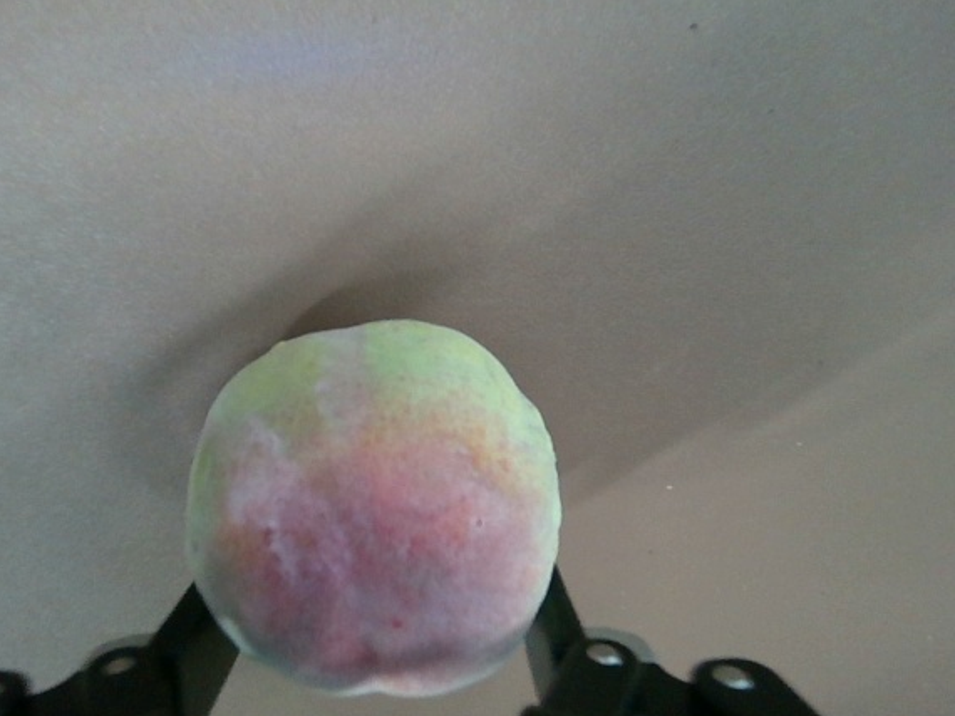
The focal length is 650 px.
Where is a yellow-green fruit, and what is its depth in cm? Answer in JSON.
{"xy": [376, 500], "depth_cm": 10.7}
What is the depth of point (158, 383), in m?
0.153
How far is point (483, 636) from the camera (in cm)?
11.3
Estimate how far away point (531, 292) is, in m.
0.158
